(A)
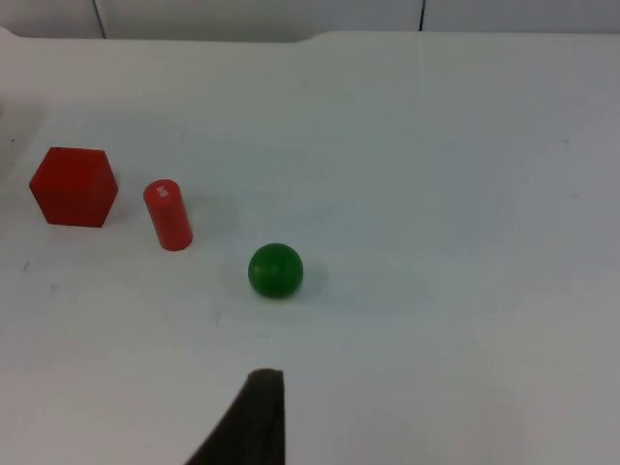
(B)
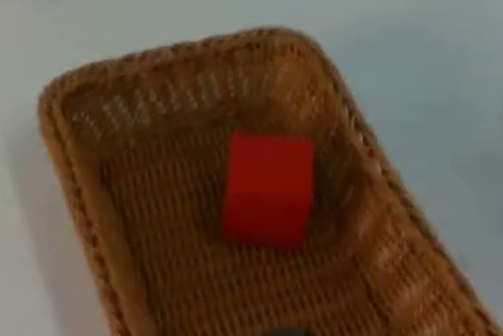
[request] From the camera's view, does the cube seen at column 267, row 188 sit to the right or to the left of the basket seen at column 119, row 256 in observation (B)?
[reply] right
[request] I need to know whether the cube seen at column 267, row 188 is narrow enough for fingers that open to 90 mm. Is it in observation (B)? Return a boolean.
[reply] true
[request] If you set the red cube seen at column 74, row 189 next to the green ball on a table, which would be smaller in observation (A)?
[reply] the green ball
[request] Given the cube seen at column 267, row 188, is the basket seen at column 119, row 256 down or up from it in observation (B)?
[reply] down
